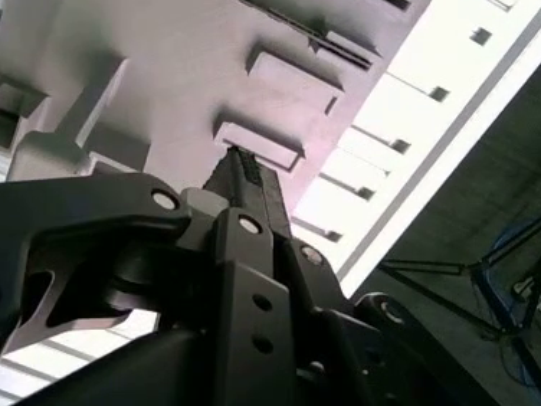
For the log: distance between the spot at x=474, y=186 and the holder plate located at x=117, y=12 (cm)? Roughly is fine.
118
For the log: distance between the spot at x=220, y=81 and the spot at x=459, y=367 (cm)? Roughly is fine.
27
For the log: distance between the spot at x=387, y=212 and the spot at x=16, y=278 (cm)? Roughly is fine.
36
